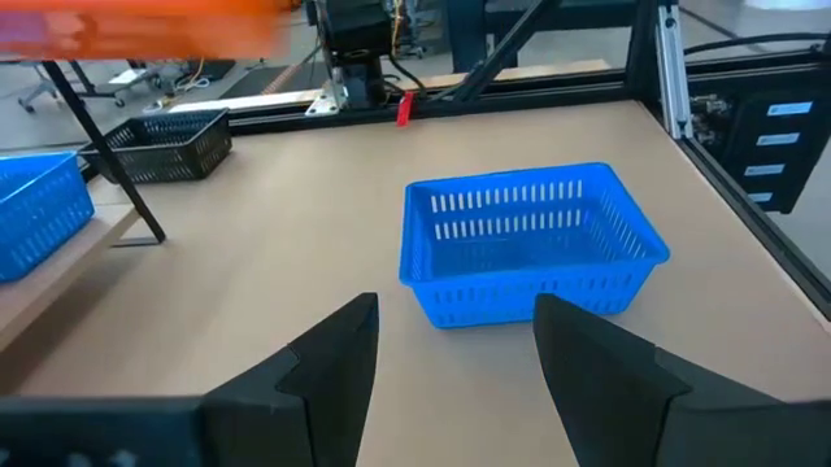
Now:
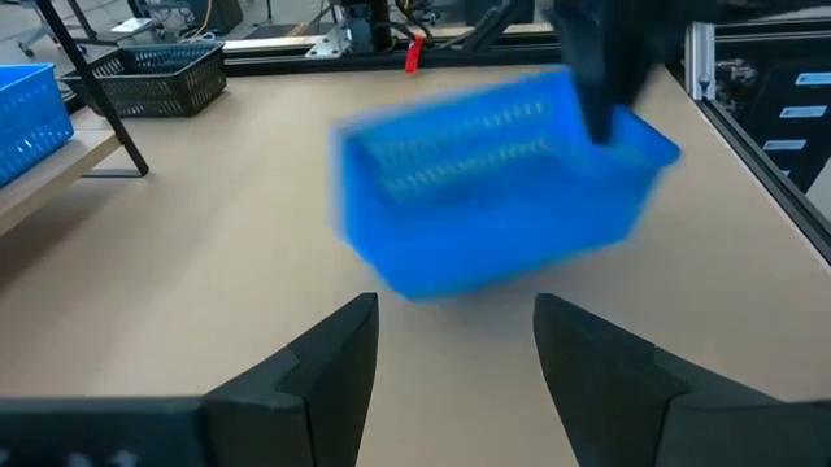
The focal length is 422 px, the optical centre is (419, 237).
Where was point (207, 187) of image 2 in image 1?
[223, 252]
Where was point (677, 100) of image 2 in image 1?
[658, 140]
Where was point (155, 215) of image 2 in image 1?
[176, 283]
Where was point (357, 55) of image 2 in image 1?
[354, 110]
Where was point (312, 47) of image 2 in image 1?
[310, 104]
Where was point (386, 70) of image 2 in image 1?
[382, 123]
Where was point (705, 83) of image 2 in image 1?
[683, 122]
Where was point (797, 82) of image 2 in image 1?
[769, 113]
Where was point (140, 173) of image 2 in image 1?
[158, 240]
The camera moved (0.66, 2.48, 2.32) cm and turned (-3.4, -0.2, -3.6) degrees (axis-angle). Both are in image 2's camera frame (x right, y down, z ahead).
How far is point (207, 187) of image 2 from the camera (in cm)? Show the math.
Same point in image 1: (223, 252)
Lens distortion: small
With the camera's turn undone = (223, 252) rotated by (3.4, 0.2, 3.6) degrees = (225, 215)
Shift in y = 215 - 187 = 28 px
Pixels from centre = 215 - 237 = -22 px
Depth = (focal length × move down - pixels from centre × move ahead) / shift = (422 × 2.48 - (-22) × 2.32) / 28 = (1046.56 - (-51.04)) / 28 = 1097.6 / 28 = 39.2 cm
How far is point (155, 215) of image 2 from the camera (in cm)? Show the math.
Same point in image 1: (176, 283)
Lens distortion: small
With the camera's turn undone = (176, 283) rotated by (3.4, 0.2, 3.6) degrees = (177, 243)
Shift in y = 243 - 215 = 28 px
Pixels from centre = 243 - 237 = 6 px
Depth = (focal length × move down - pixels from centre × move ahead) / shift = (422 × 2.48 - 6 × 2.32) / 28 = (1046.56 - 13.92) / 28 = 1032.64 / 28 = 36.9 cm
